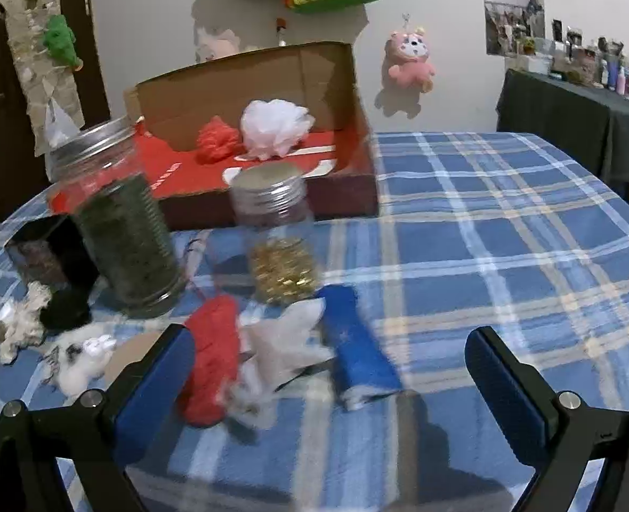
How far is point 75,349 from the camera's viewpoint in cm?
17.1

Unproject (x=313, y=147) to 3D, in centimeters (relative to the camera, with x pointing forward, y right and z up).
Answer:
(43.4, -0.2, 14.9)

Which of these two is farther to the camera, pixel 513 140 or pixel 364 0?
pixel 364 0

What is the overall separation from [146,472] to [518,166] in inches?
16.79

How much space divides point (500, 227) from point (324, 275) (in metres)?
0.15

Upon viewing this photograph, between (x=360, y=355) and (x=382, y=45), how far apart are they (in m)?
1.29

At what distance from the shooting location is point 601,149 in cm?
56.0

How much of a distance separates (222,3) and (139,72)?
0.52 meters

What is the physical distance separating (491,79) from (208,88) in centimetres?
119.4

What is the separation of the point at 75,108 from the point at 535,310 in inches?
64.29

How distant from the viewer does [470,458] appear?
108 mm

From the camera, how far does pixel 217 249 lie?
26.2 cm

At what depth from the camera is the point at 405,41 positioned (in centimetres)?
98.3

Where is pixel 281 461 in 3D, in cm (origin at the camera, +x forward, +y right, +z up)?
(12.3, -1.5, -9.0)

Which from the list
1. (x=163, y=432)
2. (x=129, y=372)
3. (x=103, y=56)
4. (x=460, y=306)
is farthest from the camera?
(x=103, y=56)

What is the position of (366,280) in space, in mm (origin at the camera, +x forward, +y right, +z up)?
(212, 34, -16)

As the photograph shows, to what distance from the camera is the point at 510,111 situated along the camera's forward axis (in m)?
1.06

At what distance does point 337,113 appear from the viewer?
1.512ft

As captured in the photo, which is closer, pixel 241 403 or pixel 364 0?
pixel 241 403

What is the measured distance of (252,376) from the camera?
14.3cm

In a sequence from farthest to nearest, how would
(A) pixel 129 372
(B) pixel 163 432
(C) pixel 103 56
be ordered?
1. (C) pixel 103 56
2. (B) pixel 163 432
3. (A) pixel 129 372

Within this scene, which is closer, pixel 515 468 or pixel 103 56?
pixel 515 468

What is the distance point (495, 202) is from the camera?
0.866 ft
